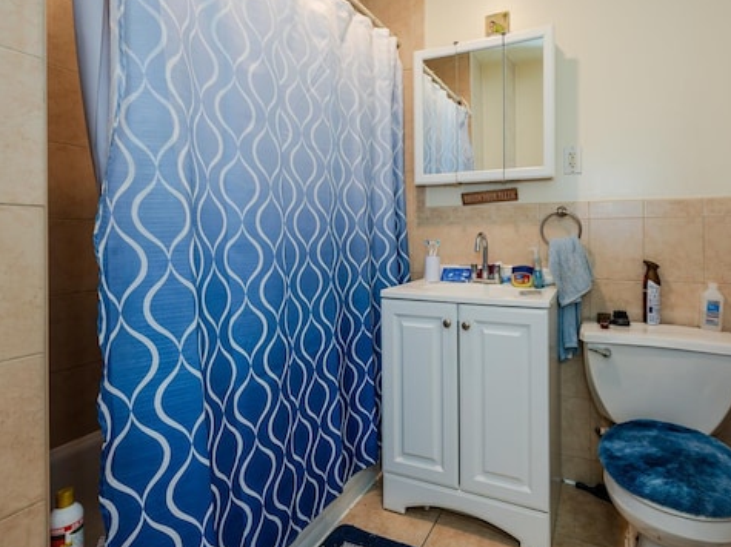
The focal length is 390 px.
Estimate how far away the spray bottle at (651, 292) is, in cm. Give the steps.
Edge pixels: (652, 261), (651, 324)
Actual size ~ 24.0 cm
Apparent size = sqrt((652 - 651)**2 + (324 - 261)**2) = 63 px
Distance from the camera = focal length * actual size / apparent size = 390 * 24.0 / 63 = 148.6 cm
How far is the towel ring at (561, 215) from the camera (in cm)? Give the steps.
Edge pixels: (539, 225), (582, 225)
Actual size ~ 18.1 cm
Apparent size = 582 - 539 = 43 px
Distance from the camera = focal length * actual size / apparent size = 390 * 18.1 / 43 = 164.2 cm
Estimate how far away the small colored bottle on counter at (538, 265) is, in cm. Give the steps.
Edge pixels: (536, 247), (536, 288)
Actual size ~ 16.2 cm
Apparent size = 288 - 247 = 41 px
Distance from the camera = focal length * actual size / apparent size = 390 * 16.2 / 41 = 154.1 cm
